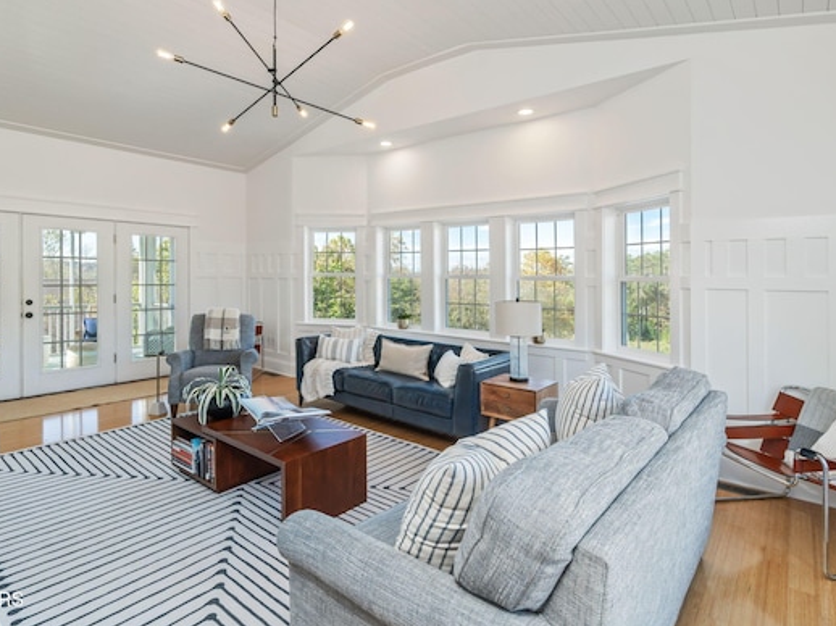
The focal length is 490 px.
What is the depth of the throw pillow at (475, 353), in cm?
427.7
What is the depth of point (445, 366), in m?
4.176
